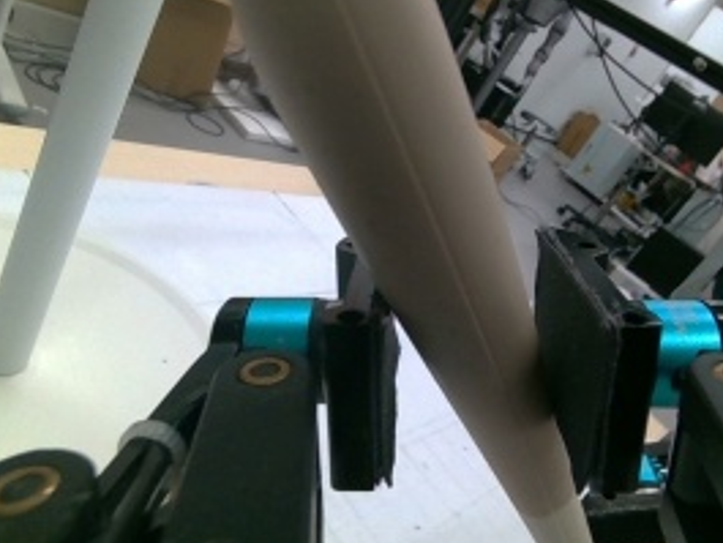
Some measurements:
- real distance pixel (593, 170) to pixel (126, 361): 4.55 metres
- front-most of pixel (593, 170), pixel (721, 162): pixel (721, 162)
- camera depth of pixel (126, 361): 0.29 metres
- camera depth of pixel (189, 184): 0.48 metres
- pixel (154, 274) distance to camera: 0.35 metres
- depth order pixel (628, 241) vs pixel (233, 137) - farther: pixel (628, 241)
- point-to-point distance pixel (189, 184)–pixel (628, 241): 3.77 metres
